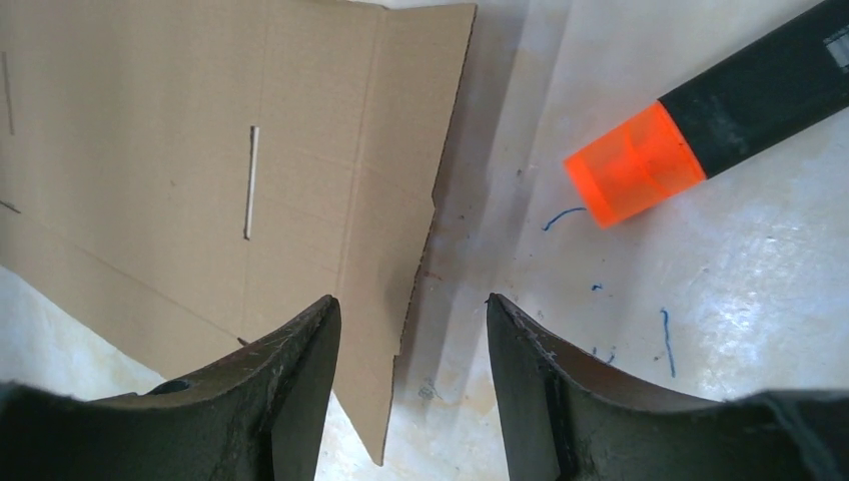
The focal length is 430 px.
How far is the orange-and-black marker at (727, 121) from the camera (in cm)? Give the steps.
Actual size: about 2.6 cm
Endpoints: (700, 74), (748, 156)
Size in the image = sqrt((748 - 700)^2 + (156 - 74)^2) = 95 px
Distance from the camera = focal length * actual size / size in the image = 430 * 2.6 / 95 = 11.8 cm
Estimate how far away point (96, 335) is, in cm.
33.3
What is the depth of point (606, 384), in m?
0.08
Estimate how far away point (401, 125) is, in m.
0.17
